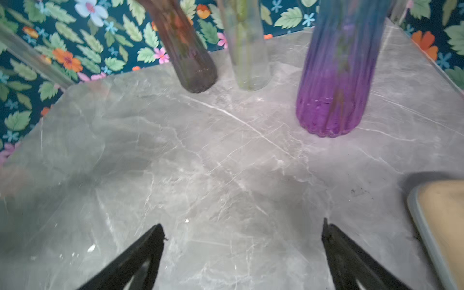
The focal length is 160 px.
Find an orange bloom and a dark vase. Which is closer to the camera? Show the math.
Orange bloom: at (63, 56), depth ≈ 60.7 cm
Dark vase: at (191, 59), depth ≈ 36.5 cm
Depths: 36.5 < 60.7
Answer: dark vase
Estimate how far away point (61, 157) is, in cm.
42.6
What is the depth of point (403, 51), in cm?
33.9
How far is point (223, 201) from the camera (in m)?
0.27
